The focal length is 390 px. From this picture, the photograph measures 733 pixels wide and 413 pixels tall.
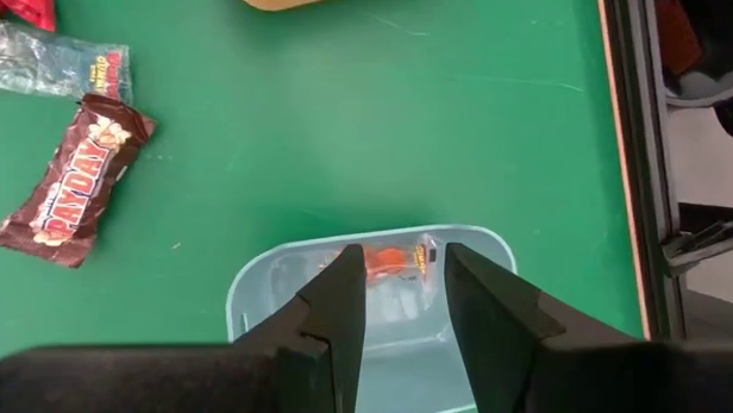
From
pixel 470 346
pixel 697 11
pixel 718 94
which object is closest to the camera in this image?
pixel 470 346

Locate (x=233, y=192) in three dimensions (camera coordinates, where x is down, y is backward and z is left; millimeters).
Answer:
(-9, -240, 83)

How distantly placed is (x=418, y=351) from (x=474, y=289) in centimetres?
20.1

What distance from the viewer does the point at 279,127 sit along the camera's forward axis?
24.1cm

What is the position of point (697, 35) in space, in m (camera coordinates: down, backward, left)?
(-0.301, -0.673, -0.583)

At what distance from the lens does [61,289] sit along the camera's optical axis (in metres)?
0.228

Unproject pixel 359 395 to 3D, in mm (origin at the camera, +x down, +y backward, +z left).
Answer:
(113, -231, 4)

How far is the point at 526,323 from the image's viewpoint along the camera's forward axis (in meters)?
0.063

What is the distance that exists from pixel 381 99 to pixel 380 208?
2.82 inches

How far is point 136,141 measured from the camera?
0.216 meters

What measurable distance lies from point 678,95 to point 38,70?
985mm

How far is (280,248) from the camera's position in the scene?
0.669 ft

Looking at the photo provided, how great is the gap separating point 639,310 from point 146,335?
358 mm

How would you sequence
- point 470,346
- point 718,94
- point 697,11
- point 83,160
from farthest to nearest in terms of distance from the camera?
point 718,94 → point 697,11 → point 83,160 → point 470,346

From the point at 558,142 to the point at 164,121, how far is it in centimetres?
26.3

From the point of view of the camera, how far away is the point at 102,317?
0.233m

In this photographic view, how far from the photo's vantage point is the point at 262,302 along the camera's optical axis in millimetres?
233

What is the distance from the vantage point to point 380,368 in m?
0.255

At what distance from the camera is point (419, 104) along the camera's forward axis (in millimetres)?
255

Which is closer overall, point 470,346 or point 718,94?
point 470,346

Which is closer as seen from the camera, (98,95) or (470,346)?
(470,346)

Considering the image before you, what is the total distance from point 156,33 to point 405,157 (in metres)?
0.168

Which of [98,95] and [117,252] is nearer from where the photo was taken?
[98,95]
